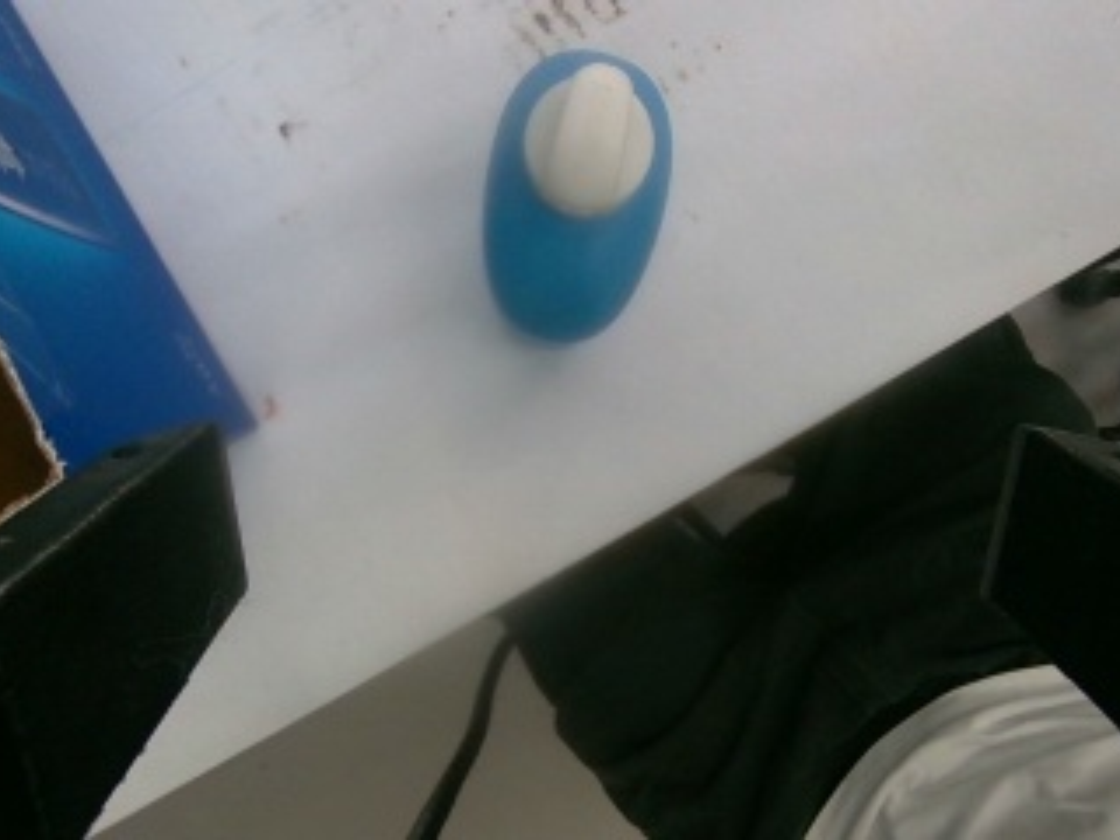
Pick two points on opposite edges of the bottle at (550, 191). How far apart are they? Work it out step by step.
Actual span ≈ 4.9 cm
Opposite edges: (486, 179), (658, 213)
Span in the image = √((658 − 486)² + (213 − 179)²) = 175 px
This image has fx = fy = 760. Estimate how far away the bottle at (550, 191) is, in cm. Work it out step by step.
Distance = focal length × actual span ÷ span in the image = 760 × 4.9 ÷ 175 = 21.3 cm
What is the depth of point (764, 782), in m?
0.47
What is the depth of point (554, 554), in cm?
39.1
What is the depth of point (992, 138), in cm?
37.9
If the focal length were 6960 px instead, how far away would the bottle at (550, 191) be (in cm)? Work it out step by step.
Distance = focal length × actual span ÷ span in the image = 6960 × 4.9 ÷ 175 = 194.9 cm
